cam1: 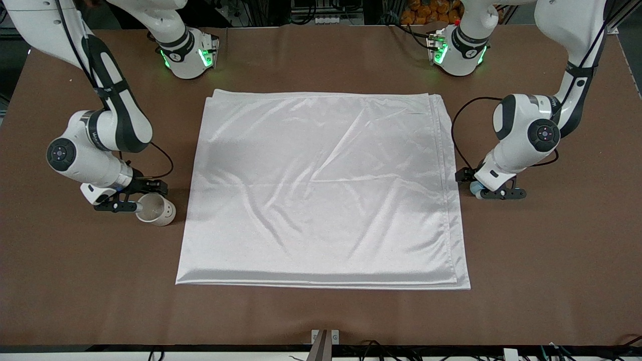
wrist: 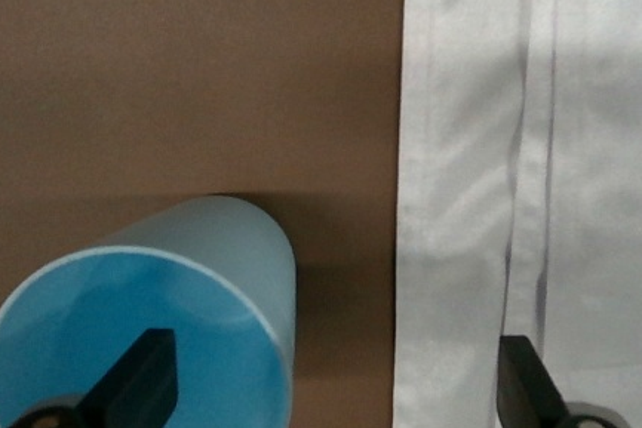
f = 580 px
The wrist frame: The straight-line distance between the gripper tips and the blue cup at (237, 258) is 42 millimetres.
